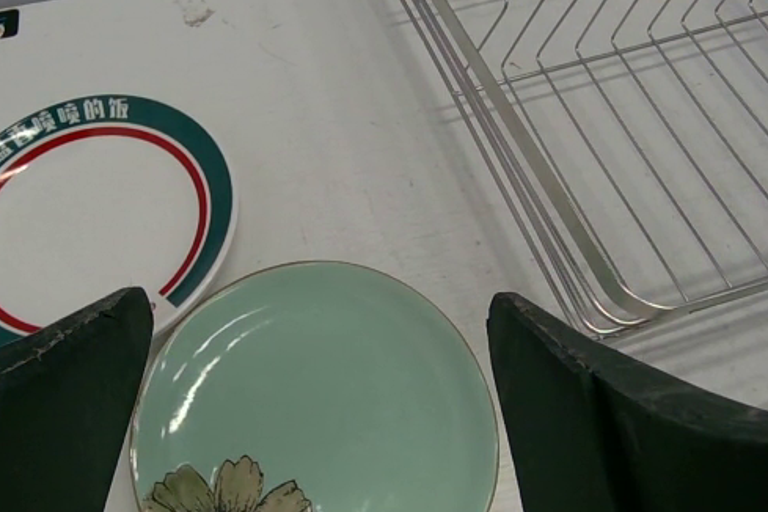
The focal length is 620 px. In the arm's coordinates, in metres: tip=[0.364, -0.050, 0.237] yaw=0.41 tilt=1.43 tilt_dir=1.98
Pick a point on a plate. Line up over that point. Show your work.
Plate: at (101, 197)
Where the gripper would land: (336, 473)
Gap right in the image: about -0.162 m
Gap up in the image: about 0.178 m
Image right, in the arm's axes = (cos(yaw), sin(yaw)) = (cos(0.41), sin(0.41)) = (0.917, 0.399)
Image up, in the arm's axes = (-sin(yaw), cos(yaw)) = (-0.399, 0.917)
Move = gap right * image right + gap up * image up = -0.162 * (0.917, 0.399) + 0.178 * (-0.399, 0.917) = (-0.220, 0.099) m
Goal = tip + move = (0.364, -0.050) + (-0.220, 0.099) = (0.144, 0.049) m
Length of the move = sqrt((-0.220)^2 + 0.099^2) = 0.241 m
Lined up already (within 0.02 m)? 0.241 >= 0.02, so no
